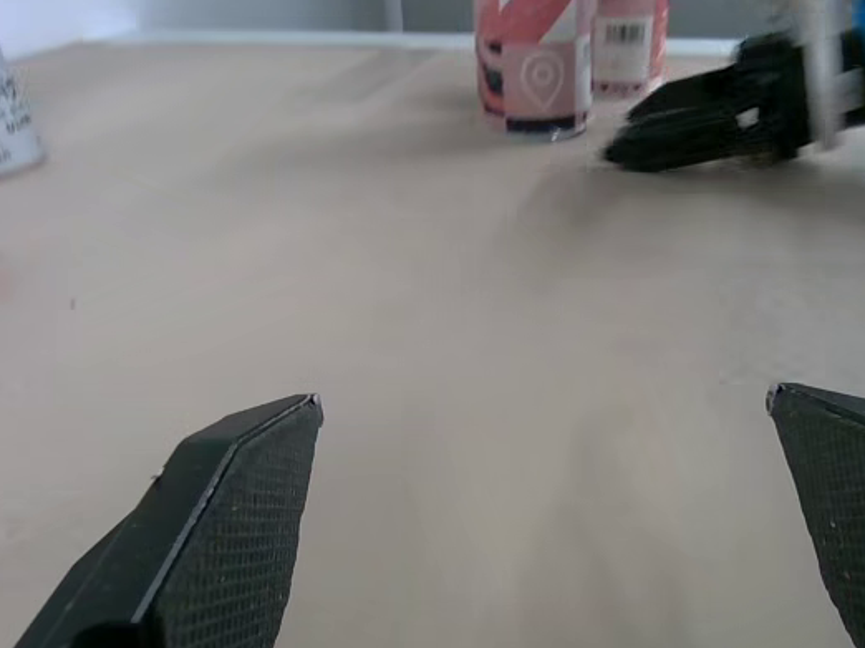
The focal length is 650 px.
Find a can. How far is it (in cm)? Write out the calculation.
Position in the image: (534, 5)
Endpoints: (476, 50), (590, 50)
Apparent size = 590 - 476 = 114 px
Actual size ≈ 6.7 cm
Distance from the camera = focal length · actual size / apparent size = 650 · 6.7 / 114 = 38.2 cm
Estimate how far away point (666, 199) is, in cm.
31.3
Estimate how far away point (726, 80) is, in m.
0.329
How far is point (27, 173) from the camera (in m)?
0.376
